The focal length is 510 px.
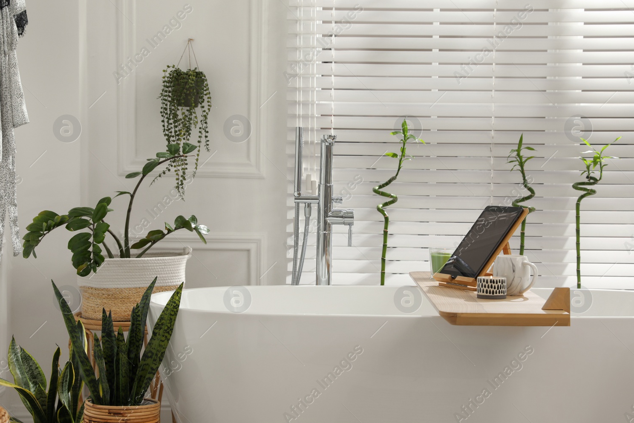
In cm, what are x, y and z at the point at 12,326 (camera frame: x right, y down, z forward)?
(-119, 45, 201)

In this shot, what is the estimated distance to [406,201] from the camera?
7.11 ft

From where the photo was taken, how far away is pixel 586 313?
178cm

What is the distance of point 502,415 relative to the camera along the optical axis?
4.14ft

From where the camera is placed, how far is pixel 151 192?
6.87ft

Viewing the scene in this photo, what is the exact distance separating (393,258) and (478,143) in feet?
1.97

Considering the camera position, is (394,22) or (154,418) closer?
(154,418)

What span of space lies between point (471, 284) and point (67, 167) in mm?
1555

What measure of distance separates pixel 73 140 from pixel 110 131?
15cm

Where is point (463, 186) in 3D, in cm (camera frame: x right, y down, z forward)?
(62, -11, 216)

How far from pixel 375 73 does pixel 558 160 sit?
0.85 meters

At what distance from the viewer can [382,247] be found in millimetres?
2096

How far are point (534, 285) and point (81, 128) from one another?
6.34ft

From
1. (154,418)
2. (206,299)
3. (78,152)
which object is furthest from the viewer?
(78,152)

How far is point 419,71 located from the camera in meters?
2.14

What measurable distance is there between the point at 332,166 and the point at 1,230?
111 centimetres

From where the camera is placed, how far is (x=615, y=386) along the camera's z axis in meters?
1.26

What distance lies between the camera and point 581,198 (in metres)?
2.04

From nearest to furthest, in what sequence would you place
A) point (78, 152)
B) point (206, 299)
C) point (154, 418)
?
point (154, 418) → point (206, 299) → point (78, 152)

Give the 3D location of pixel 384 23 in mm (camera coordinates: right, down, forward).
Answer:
(285, -787, 2146)

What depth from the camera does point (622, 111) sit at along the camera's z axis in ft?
7.01

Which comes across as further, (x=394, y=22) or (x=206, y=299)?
(x=394, y=22)

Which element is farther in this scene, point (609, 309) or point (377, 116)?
point (377, 116)
